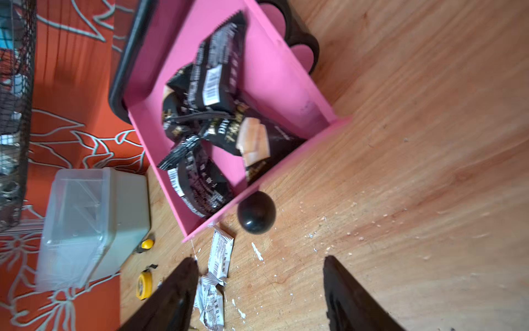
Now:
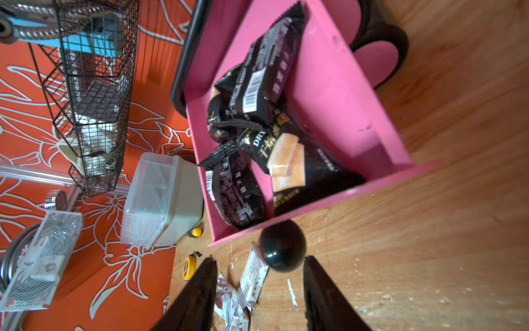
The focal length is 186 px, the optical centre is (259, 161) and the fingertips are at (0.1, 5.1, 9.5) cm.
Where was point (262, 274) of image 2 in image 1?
[228, 249]
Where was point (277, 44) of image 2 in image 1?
[227, 45]
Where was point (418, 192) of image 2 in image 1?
[330, 142]
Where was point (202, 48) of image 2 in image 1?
[145, 49]
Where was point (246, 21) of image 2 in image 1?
[187, 25]
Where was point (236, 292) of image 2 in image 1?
[206, 277]
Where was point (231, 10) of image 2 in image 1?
[167, 14]
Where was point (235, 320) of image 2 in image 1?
[209, 299]
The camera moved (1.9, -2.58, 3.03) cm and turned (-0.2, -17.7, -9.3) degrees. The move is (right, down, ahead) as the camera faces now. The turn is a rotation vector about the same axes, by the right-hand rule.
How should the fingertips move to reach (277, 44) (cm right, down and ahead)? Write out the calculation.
Match in image 1: (227, 45)
Lens distortion: small, but non-square pixels can throw off triangulation
Depth by eye ≈ 11.0 cm
Right of the camera ≈ 1.1 cm
Down from the camera ≈ -6.5 cm
From the fingertips = (right, down, depth) - fingertips = (1.1, -6.5, 11.0) - (0.1, 5.1, 9.5) = (1.0, -11.6, 1.5) cm
Between the fingers? no
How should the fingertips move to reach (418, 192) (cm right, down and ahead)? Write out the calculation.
Match in image 1: (330, 142)
Lens distortion: small, but non-square pixels can throw off triangulation
Depth by eye ≈ 14.7 cm
Right of the camera ≈ 12.7 cm
Down from the camera ≈ 2.3 cm
From the fingertips = (right, down, depth) - fingertips = (12.7, 2.3, 14.7) - (0.1, 5.1, 9.5) = (12.6, -2.8, 5.2) cm
Between the fingers? no
